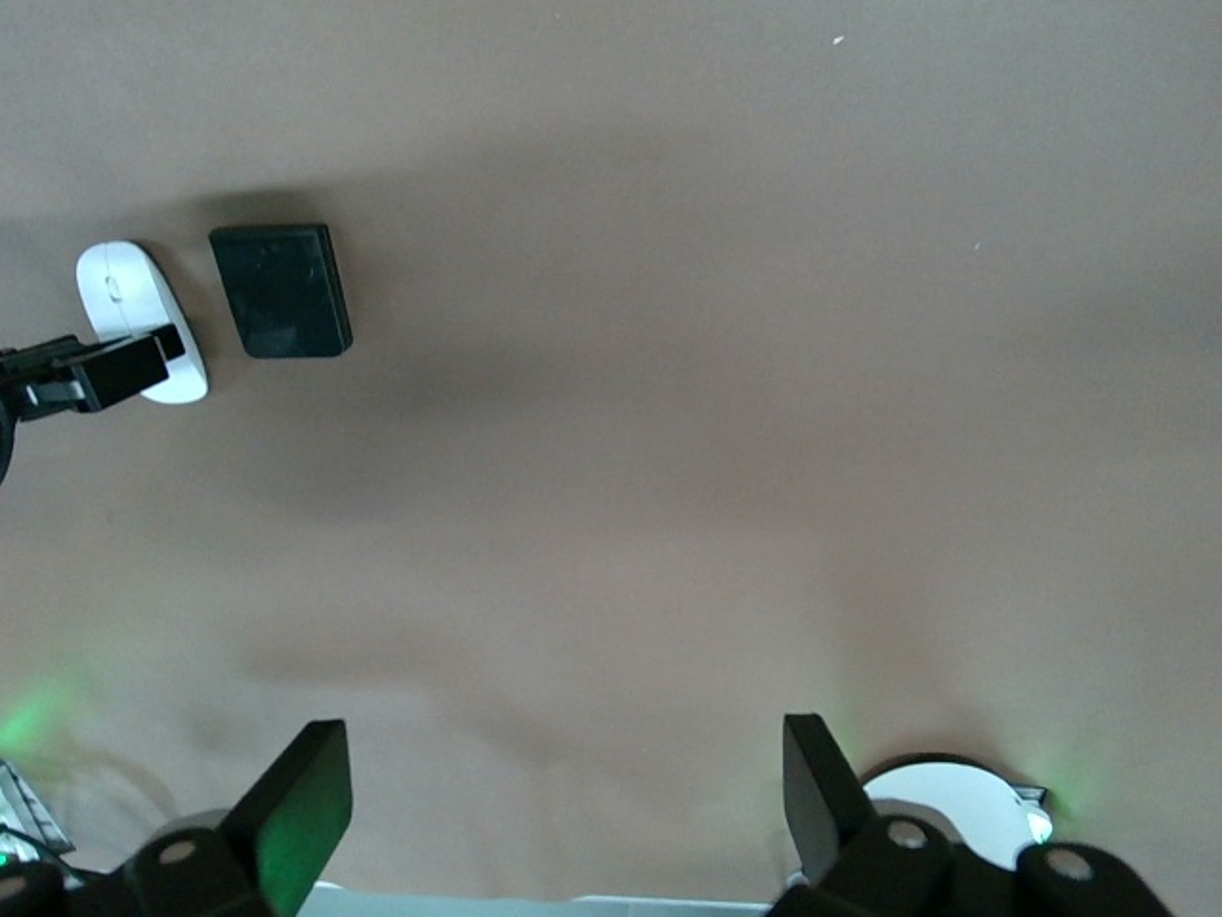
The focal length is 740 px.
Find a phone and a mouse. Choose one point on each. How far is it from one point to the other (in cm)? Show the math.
Phone: at (279, 293), depth: about 46.1 cm
Mouse: at (132, 304), depth: about 47.1 cm
Difference across the image: about 10.0 cm
Depth difference = 47.1 - 46.1 = 1.0 cm
Straight-line distance = sqrt(difference across the image^2 + depth difference^2) = sqrt(10.0^2 + 1.0^2) = 10.0 cm
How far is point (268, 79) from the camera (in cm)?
41.4
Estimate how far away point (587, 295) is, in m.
0.457
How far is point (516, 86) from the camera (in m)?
0.402
